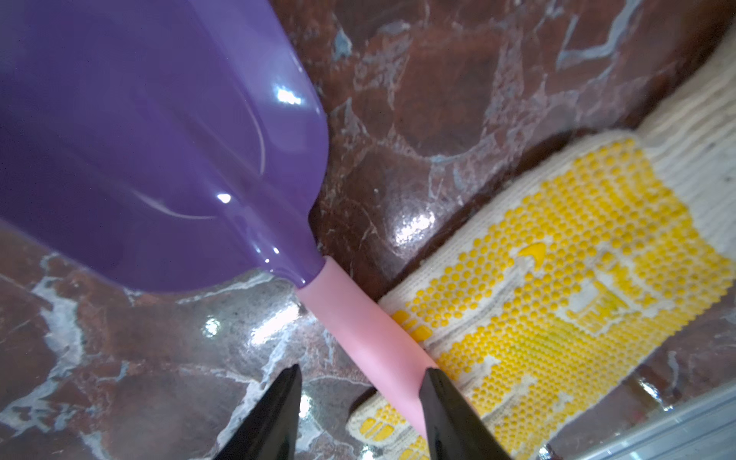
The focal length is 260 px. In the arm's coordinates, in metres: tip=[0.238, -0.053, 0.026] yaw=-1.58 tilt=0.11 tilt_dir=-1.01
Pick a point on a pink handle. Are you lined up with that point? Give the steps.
Pink handle: at (392, 360)
Going straight down, the gripper lands at: (360, 372)
Gap right in the picture ~ 0.011 m
Gap up in the picture ~ 0.005 m
Picture right, in the arm's axes = (cos(yaw), sin(yaw)) = (cos(-1.58), sin(-1.58)) = (-0.009, -1.000)
Picture up, in the arm's axes = (-sin(yaw), cos(yaw)) = (1.000, -0.009)
Move = gap right * picture right + gap up * picture up = 0.011 * (-0.009, -1.000) + 0.005 * (1.000, -0.009) = (0.005, -0.011) m
Goal = tip + move = (0.238, -0.053) + (0.005, -0.011) = (0.243, -0.064) m
Length of the move = sqrt(0.005**2 + (-0.011)**2) = 0.012 m
Lined up (within 0.02 m)? 0.012 < 0.02, so yes
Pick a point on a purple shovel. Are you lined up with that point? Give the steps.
Purple shovel: at (165, 127)
Going straight down, the gripper lands at: (360, 372)
Gap right in the picture ~ -0.055 m
Gap up in the picture ~ 0.079 m
Picture right, in the arm's axes = (cos(yaw), sin(yaw)) = (cos(-1.58), sin(-1.58)) = (-0.009, -1.000)
Picture up, in the arm's axes = (-sin(yaw), cos(yaw)) = (1.000, -0.009)
Move = gap right * picture right + gap up * picture up = -0.055 * (-0.009, -1.000) + 0.079 * (1.000, -0.009) = (0.079, 0.054) m
Goal = tip + move = (0.238, -0.053) + (0.079, 0.054) = (0.317, 0.001) m
Length of the move = sqrt(0.079**2 + 0.054**2) = 0.096 m
Lined up (within 0.02 m)? 0.096 >= 0.02, so no
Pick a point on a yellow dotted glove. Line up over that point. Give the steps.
Yellow dotted glove: at (591, 261)
Going straight down, the gripper lands at: (360, 372)
Gap right in the picture ~ 0.091 m
Gap up in the picture ~ 0.035 m
Picture right, in the arm's axes = (cos(yaw), sin(yaw)) = (cos(-1.58), sin(-1.58)) = (-0.009, -1.000)
Picture up, in the arm's axes = (-sin(yaw), cos(yaw)) = (1.000, -0.009)
Move = gap right * picture right + gap up * picture up = 0.091 * (-0.009, -1.000) + 0.035 * (1.000, -0.009) = (0.034, -0.091) m
Goal = tip + move = (0.238, -0.053) + (0.034, -0.091) = (0.272, -0.144) m
Length of the move = sqrt(0.034**2 + (-0.091)**2) = 0.097 m
Already lined up (within 0.02 m)? 0.097 >= 0.02, so no
